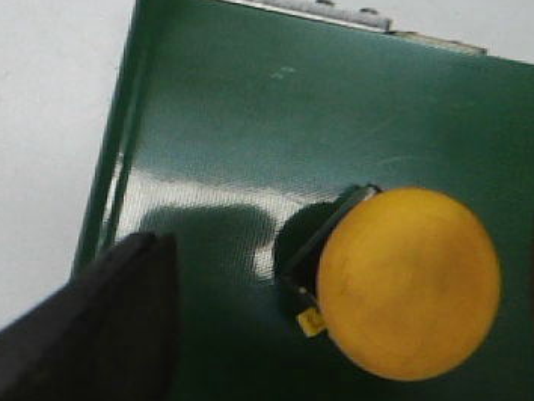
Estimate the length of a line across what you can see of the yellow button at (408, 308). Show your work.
Real span ~ 4.2 cm
Edge pixels: (408, 189), (408, 380)
Apparent span = 380 - 189 = 191 px
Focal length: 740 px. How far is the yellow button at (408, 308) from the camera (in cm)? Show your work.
Depth = focal length * real span / apparent span = 740 * 4.2 / 191 = 16.3 cm
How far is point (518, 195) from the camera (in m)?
0.232
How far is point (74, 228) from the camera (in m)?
0.274
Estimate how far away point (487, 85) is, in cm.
23.5
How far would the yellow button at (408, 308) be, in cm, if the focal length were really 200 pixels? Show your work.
Depth = focal length * real span / apparent span = 200 * 4.2 / 191 = 4.4 cm
